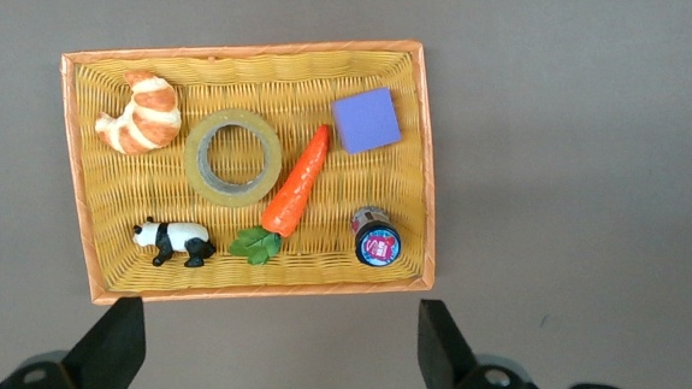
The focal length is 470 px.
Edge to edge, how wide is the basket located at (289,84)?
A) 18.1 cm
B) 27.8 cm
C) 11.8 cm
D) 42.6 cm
B
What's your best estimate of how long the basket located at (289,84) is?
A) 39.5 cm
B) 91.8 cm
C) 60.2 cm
A
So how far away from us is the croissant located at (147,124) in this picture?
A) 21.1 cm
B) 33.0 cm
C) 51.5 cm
C
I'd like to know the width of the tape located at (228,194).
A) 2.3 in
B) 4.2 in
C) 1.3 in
B
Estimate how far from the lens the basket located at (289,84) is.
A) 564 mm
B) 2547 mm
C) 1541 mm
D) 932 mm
A
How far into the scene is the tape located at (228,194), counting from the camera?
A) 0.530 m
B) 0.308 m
A
